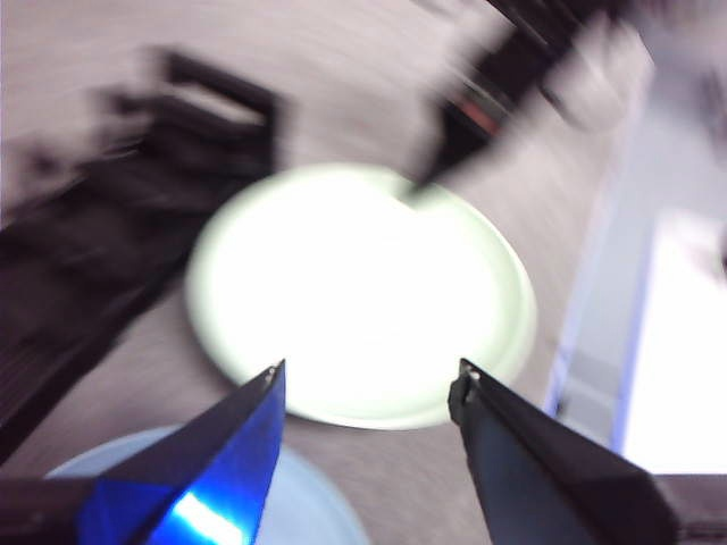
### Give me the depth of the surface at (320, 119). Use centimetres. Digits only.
50.5

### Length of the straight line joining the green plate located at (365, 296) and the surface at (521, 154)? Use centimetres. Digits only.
25.2

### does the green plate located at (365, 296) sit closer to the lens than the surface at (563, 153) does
yep

